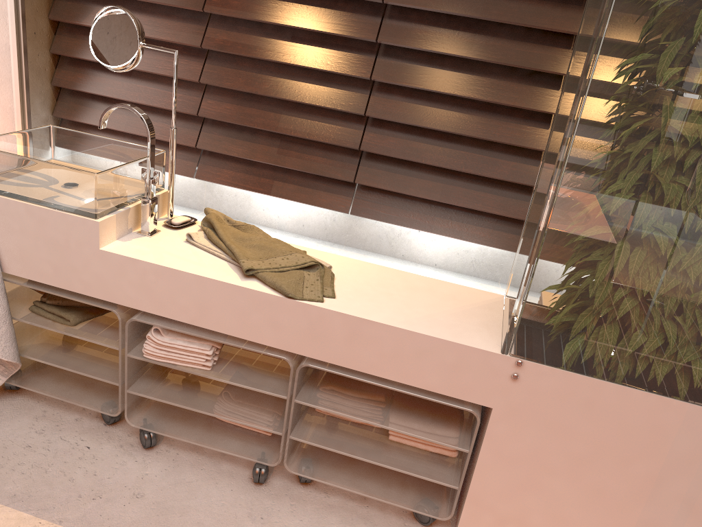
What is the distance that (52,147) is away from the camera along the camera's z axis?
195 cm

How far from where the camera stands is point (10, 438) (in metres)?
1.78

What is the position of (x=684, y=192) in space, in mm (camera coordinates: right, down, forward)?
(661, -141, 1204)

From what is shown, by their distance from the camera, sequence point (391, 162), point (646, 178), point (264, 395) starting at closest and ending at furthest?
1. point (646, 178)
2. point (264, 395)
3. point (391, 162)

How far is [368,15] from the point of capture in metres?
3.16

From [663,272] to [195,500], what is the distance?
51.7 inches

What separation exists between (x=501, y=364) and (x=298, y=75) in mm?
2409

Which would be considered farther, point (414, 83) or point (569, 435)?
point (414, 83)

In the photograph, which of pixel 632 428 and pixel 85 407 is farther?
pixel 85 407

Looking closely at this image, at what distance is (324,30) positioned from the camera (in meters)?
3.18

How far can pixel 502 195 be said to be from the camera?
10.8ft

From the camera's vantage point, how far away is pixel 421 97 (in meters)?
3.25

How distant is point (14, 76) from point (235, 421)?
281 centimetres

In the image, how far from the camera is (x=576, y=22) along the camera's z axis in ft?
9.50

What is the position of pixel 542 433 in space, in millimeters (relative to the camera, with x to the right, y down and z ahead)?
(464, 411, 1474)

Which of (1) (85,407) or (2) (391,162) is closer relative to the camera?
(1) (85,407)

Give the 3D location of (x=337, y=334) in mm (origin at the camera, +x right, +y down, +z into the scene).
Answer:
(-33, 178, 1523)

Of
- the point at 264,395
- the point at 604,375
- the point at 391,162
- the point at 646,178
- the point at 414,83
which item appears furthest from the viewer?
the point at 391,162

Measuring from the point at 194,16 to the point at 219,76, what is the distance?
1.18 feet

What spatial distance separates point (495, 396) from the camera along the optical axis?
1.47 m

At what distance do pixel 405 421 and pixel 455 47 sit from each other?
2.12 meters

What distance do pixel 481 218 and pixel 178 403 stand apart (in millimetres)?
2155

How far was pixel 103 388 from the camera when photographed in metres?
1.93
